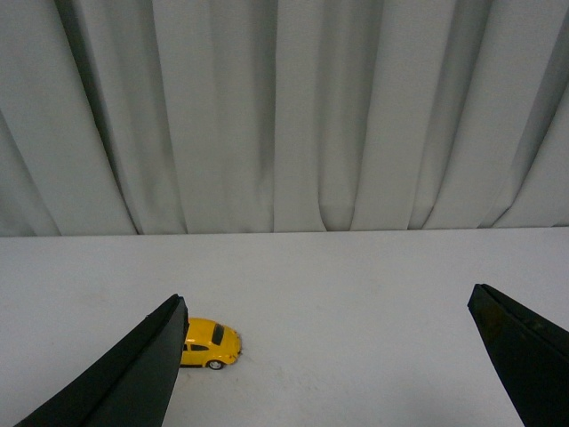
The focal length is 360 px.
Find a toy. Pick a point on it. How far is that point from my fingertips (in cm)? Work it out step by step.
Where the fingertips would meet: at (312, 297), depth: about 10.0 cm
Toy: at (212, 346), depth: about 36.7 cm
Ahead = object depth - fingertip depth = 36.7 - 10.0 = 26.7 cm
Right of the fingertips: about -8.4 cm
Down from the fingertips: about 11.1 cm
Straight-line distance = sqrt(ahead^2 + right^2 + down^2) = sqrt(26.7^2 + (-8.4)^2 + 11.1^2) = 30.1 cm
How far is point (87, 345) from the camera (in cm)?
41.0
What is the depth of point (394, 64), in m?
0.420
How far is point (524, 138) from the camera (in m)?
0.496
